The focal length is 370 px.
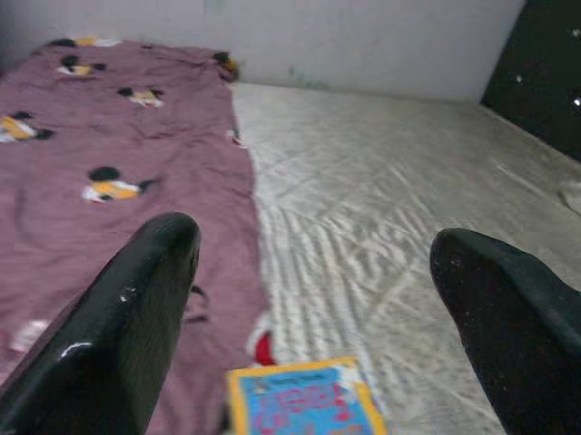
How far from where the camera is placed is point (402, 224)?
2.399ft

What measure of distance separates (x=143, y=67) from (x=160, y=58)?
8.1 centimetres

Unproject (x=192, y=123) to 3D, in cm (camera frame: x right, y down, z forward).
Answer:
(-25.0, -23.1, 91.4)

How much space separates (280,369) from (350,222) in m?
0.36

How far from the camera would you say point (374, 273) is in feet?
1.98

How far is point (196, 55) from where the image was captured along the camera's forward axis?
4.120ft

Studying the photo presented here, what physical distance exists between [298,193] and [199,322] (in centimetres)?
40.0

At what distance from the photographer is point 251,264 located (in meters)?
0.53

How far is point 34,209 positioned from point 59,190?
62mm

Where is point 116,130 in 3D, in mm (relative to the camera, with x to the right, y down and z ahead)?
(-399, -195, 834)

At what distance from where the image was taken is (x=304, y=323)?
495 millimetres

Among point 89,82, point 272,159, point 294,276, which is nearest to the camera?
point 294,276

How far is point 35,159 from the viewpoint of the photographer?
69.5cm

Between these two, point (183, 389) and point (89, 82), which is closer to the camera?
point (183, 389)

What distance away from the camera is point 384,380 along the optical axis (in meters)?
0.45

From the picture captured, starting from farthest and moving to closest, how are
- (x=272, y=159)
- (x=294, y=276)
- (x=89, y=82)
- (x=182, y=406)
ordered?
(x=89, y=82), (x=272, y=159), (x=294, y=276), (x=182, y=406)

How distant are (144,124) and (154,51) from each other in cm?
48.7

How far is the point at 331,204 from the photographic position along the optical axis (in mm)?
753

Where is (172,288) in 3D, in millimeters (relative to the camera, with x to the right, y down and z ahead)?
(-27, 16, 83)

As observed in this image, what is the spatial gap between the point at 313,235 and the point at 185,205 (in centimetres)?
22.8

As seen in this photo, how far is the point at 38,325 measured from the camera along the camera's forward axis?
1.305 feet

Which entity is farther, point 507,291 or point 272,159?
point 272,159
